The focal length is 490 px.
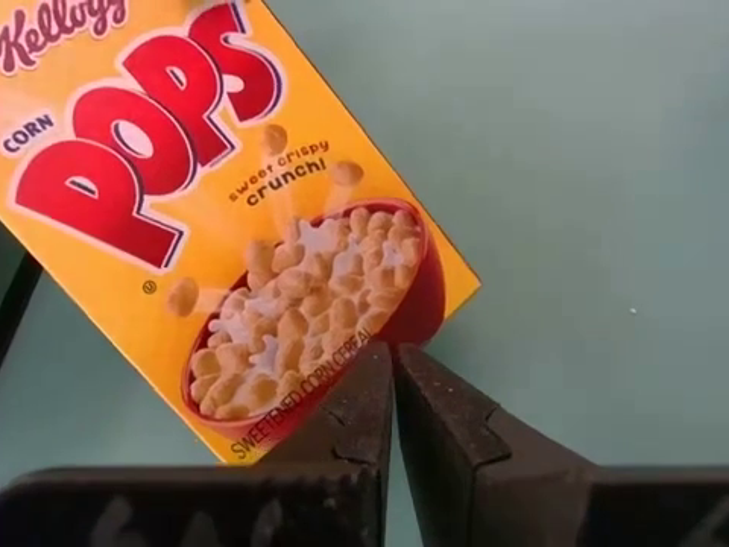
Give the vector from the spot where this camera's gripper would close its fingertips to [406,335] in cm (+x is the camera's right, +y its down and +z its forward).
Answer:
(0.3, -0.6, 0.3)

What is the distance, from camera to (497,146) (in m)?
0.190

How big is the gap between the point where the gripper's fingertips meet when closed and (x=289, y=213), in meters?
0.042

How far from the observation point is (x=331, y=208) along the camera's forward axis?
0.382 ft

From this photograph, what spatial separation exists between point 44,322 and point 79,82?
109 mm

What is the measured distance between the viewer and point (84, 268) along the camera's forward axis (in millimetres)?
105

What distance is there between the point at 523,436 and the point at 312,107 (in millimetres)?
87

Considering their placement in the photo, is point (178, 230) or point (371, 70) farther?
point (371, 70)

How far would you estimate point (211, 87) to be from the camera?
4.41 inches

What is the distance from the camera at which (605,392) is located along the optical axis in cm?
13.1

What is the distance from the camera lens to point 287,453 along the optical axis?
6.0cm

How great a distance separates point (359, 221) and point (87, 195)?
61 mm

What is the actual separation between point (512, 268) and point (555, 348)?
0.029m

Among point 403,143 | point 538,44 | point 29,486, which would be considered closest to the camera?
point 29,486

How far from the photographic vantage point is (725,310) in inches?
5.47

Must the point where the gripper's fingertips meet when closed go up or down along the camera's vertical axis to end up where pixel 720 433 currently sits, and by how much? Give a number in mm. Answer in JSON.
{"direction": "down", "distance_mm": 19}

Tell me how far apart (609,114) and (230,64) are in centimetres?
14.8

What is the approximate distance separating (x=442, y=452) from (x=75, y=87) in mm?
105

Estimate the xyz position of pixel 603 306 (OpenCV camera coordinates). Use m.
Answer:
(0.070, 0.010, 0.145)

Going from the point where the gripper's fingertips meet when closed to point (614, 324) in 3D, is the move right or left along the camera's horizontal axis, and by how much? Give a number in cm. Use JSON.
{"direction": "right", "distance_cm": 6.5}

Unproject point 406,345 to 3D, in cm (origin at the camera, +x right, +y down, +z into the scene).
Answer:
(0.9, 1.5, 10.6)

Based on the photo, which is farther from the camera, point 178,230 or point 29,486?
point 178,230

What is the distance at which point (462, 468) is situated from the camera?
2.40 inches

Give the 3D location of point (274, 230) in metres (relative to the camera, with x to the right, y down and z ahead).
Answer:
(-0.021, -0.010, 0.114)

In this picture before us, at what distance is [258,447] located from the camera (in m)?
0.107

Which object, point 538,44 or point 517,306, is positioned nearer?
point 517,306

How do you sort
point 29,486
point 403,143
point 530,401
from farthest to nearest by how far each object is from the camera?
point 403,143
point 530,401
point 29,486
